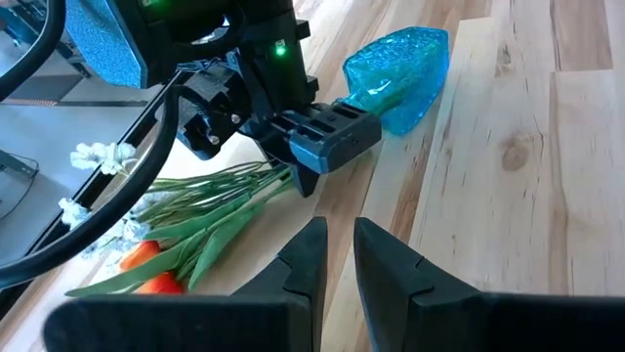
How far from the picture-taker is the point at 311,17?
51.3cm

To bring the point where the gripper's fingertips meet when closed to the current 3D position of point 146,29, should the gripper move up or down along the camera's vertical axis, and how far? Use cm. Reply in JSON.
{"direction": "up", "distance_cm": 8.6}

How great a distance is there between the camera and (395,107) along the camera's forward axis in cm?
27.2

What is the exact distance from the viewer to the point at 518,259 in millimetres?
207

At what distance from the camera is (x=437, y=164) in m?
0.271

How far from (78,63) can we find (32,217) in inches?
72.07

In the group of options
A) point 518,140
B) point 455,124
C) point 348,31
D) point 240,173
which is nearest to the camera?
point 518,140

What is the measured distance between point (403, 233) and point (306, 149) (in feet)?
0.365

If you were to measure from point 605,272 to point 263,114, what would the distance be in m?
0.236

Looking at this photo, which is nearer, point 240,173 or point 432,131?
point 432,131

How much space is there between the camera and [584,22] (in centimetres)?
30.8

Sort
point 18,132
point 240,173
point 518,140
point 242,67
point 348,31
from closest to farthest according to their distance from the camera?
point 242,67
point 518,140
point 240,173
point 348,31
point 18,132

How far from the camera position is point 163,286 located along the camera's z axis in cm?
26.5

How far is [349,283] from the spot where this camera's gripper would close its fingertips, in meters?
0.141

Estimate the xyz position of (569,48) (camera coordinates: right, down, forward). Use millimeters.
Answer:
(240, -123, 294)

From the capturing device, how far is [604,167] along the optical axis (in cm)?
22.2

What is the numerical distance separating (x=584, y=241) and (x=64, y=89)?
13.585 ft

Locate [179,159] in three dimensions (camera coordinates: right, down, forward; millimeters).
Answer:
(-173, -24, 403)

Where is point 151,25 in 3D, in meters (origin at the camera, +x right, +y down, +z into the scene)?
(-0.074, -0.070, 0.143)

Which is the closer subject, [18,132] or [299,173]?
[299,173]

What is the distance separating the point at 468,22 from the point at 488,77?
0.104 m

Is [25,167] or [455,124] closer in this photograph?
[455,124]

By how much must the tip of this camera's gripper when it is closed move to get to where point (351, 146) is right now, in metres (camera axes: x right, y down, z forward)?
(0.012, -0.039, 0.082)

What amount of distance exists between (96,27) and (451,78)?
0.303 meters

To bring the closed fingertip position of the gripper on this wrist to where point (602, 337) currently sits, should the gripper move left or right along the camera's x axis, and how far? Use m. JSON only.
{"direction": "right", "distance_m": 0.023}

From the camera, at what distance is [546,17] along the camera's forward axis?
0.329 m

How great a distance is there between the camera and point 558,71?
284mm
